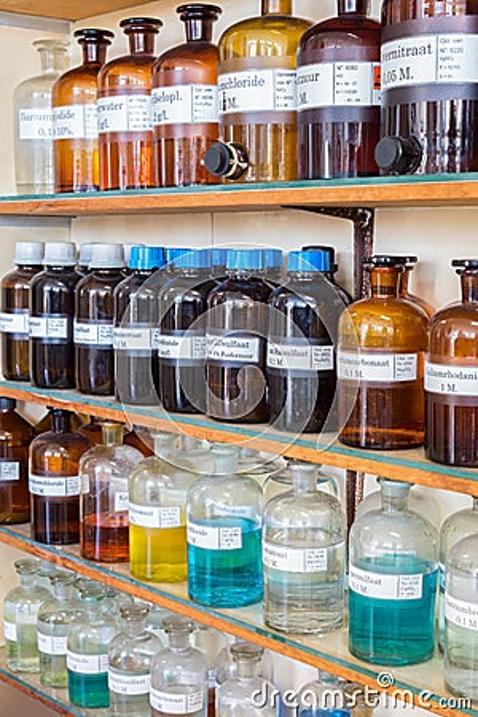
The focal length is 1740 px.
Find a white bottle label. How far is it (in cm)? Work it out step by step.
Location: (376, 367)
Edges: (338, 365), (416, 368)
Span in the image = √((416 − 338)² + (368 − 365)²) = 78 px
True span ≈ 9.0 cm
Depth = focal length × true span ÷ span in the image = 1740 × 9.0 ÷ 78 = 200.8 cm
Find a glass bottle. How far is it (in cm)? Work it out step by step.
Location: (381, 365)
Edges: (380, 448), (384, 257)
Span in the image = √((384 − 380)² + (448 − 257)²) = 191 px
True span ≈ 22.2 cm
Depth = focal length × true span ÷ span in the image = 1740 × 22.2 ÷ 191 = 202.2 cm
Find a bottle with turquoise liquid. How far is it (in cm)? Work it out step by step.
Location: (392, 582)
Edges: (392, 665), (394, 481)
Span in the image = √((394 − 392)² + (665 − 481)²) = 184 px
True span ≈ 21.6 cm
Depth = focal length × true span ÷ span in the image = 1740 × 21.6 ÷ 184 = 204.3 cm
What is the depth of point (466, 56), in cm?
187.4
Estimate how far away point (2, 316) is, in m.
2.601
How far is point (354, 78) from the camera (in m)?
1.986
